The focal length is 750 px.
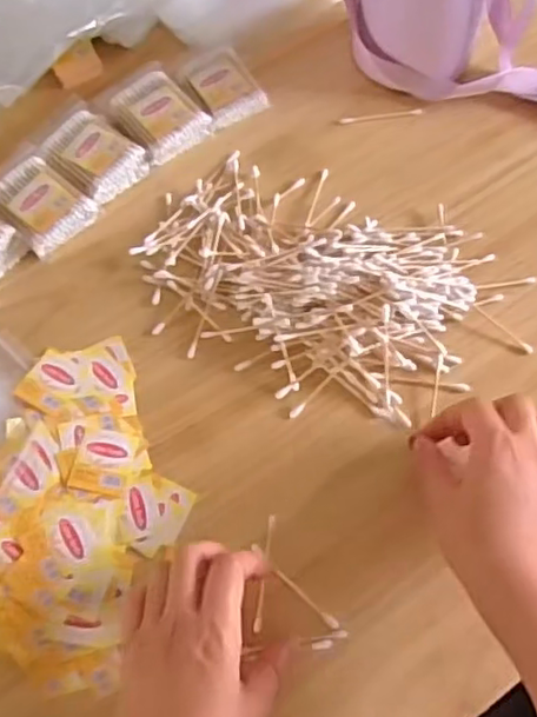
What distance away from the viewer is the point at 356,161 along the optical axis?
62.2 centimetres

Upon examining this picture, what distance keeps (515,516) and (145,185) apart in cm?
37.8

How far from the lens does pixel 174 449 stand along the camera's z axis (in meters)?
0.530

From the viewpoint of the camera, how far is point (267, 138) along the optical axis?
622 millimetres

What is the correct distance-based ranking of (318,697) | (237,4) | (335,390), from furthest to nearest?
(237,4)
(335,390)
(318,697)

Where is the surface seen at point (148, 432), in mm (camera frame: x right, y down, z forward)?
(-84, 51, 535)

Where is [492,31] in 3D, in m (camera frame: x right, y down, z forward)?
(0.195, -0.284, 0.626)

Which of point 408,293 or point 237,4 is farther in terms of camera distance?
point 237,4

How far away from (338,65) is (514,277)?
267 mm

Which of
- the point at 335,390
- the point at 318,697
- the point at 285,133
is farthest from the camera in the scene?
the point at 285,133

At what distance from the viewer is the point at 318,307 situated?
534 millimetres

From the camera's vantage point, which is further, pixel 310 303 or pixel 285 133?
pixel 285 133

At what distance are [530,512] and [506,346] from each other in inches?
6.03

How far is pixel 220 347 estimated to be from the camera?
54.9 centimetres

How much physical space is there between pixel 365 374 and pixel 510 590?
0.581ft

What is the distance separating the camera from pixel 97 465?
522 millimetres

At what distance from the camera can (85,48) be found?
2.118ft

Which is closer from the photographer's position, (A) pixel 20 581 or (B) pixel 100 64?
(A) pixel 20 581

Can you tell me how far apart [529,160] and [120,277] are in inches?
13.69

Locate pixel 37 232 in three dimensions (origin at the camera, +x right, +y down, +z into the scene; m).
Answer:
(-0.176, -0.096, 0.559)

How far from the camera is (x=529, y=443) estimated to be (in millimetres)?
451

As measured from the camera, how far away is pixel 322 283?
521mm

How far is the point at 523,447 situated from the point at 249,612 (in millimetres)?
198
